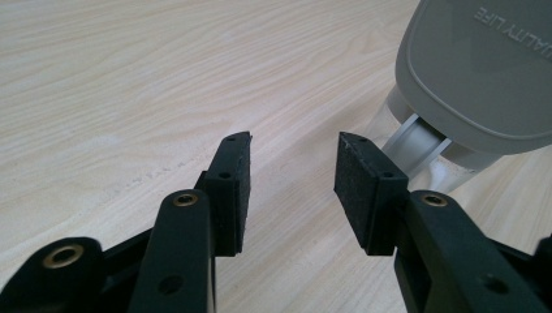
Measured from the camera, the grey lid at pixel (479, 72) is twelve centimetres away.
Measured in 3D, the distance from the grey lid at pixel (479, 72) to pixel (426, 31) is three centimetres.
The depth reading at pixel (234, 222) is eight centimetres.
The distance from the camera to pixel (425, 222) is seven centimetres.
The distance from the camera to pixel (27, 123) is twenty centimetres.
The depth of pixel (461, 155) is fifteen centimetres.
